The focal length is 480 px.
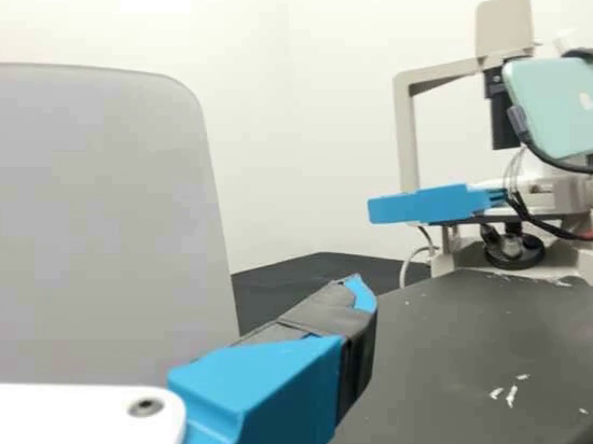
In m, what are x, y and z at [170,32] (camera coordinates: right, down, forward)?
(-0.263, -0.396, 1.030)

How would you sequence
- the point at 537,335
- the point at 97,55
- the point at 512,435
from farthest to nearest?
1. the point at 97,55
2. the point at 537,335
3. the point at 512,435

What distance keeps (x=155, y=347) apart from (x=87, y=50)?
2.522 ft

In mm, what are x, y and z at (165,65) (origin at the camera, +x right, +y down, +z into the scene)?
(-273, -327, 1021)

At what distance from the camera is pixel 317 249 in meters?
1.246

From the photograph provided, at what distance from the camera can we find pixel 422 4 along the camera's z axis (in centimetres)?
93.2

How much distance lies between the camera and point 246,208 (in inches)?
44.88

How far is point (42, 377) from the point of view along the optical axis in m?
0.300

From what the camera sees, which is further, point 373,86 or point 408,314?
point 373,86

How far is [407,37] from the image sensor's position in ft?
3.165

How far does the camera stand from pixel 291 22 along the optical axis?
120.1 cm

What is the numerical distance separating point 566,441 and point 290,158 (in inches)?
42.14

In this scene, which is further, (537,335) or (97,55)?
(97,55)

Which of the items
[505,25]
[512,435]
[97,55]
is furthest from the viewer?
[97,55]

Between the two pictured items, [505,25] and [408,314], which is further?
[505,25]

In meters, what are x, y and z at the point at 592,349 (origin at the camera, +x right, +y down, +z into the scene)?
(0.162, 0.070, 0.268)

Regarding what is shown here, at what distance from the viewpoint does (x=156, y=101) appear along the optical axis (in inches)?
13.84

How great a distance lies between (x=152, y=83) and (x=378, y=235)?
31.57 inches

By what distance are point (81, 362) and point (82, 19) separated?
2.647ft

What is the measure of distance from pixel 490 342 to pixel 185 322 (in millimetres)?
210

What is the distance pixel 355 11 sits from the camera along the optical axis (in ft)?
3.445

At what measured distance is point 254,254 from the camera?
115.2 centimetres

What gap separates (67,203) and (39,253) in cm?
3.6
